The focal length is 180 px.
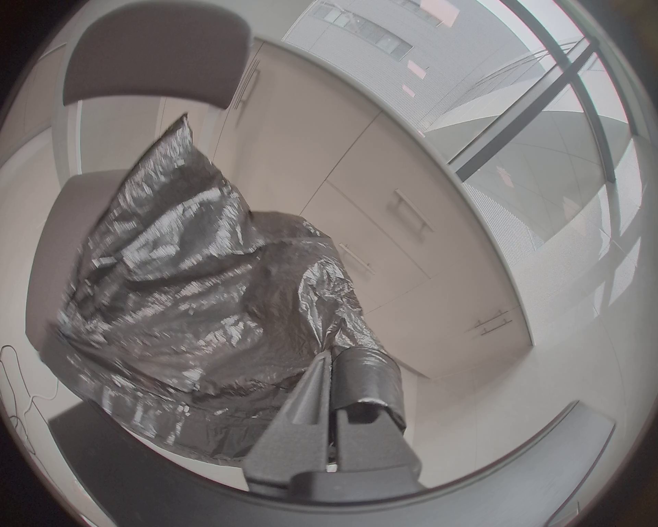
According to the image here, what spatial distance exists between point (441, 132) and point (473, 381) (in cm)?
132.5

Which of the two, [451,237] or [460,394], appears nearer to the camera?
[451,237]

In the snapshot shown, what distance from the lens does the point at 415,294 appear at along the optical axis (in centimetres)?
58.9

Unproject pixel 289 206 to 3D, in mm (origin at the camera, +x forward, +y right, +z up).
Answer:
(534, -124, 180)

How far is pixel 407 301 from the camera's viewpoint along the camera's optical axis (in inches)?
24.39

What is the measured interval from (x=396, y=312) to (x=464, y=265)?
31.4cm

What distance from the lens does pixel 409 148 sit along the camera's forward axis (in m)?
0.343

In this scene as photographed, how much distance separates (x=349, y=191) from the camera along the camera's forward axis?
45.3cm

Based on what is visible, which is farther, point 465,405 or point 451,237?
point 465,405

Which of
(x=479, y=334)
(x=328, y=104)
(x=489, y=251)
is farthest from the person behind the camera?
(x=479, y=334)

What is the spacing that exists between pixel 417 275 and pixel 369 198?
294mm

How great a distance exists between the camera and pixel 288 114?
366 mm

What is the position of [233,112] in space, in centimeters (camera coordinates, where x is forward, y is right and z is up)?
(38.3, -28.3, 45.1)

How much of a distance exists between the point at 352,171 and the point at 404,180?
13.2 centimetres

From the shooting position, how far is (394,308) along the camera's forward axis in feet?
2.163

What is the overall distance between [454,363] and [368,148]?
3.623 ft

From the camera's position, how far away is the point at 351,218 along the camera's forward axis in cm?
49.9

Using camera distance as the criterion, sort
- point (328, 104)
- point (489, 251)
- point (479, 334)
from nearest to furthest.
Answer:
1. point (328, 104)
2. point (489, 251)
3. point (479, 334)

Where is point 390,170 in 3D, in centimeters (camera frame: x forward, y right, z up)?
(38.9, 15.2, 22.8)

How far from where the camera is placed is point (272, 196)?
528mm

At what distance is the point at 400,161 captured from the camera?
367mm

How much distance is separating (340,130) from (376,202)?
0.202 m

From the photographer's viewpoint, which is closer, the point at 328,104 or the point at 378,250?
the point at 328,104
